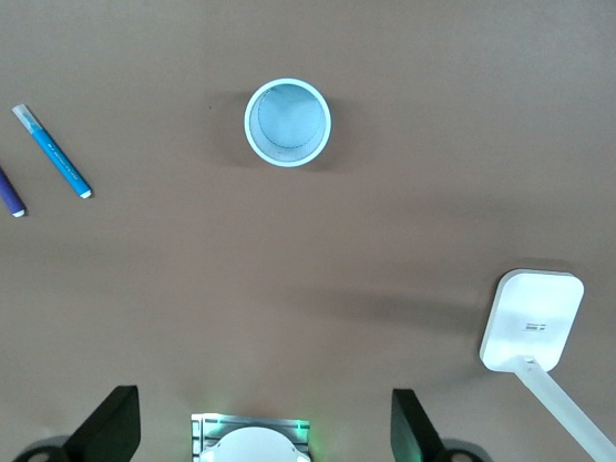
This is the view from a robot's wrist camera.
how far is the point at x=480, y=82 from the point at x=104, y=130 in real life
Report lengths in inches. 18.5 in.
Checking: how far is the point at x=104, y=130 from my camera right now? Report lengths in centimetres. 53.9 cm.
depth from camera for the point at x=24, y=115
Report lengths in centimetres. 52.5 cm.
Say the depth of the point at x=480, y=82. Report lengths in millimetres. 530 mm.
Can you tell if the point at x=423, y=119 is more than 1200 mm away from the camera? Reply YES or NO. NO.
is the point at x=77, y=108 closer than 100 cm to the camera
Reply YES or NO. YES.
